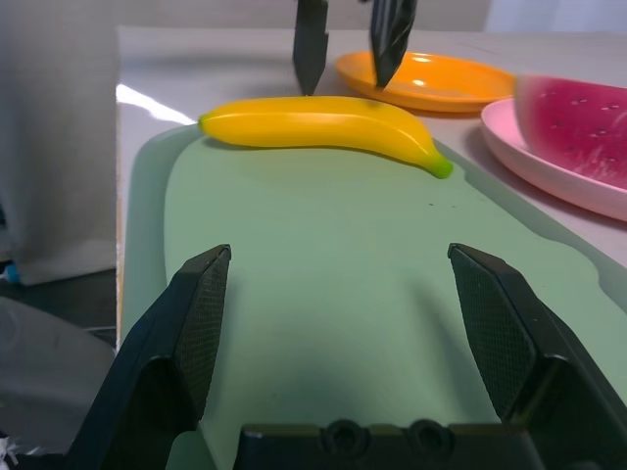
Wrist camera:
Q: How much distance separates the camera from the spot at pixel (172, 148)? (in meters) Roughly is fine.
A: Looks like 0.26 meters.
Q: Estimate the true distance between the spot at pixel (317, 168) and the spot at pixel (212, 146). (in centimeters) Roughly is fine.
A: Around 7 centimeters, point to point.
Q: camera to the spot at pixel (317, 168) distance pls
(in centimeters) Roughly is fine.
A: I'd say 24 centimeters.
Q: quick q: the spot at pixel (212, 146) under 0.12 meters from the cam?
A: No
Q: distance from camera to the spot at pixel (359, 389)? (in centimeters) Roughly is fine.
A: Looks like 12 centimeters.
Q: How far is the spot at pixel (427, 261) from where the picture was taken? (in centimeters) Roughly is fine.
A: 18 centimeters or so.
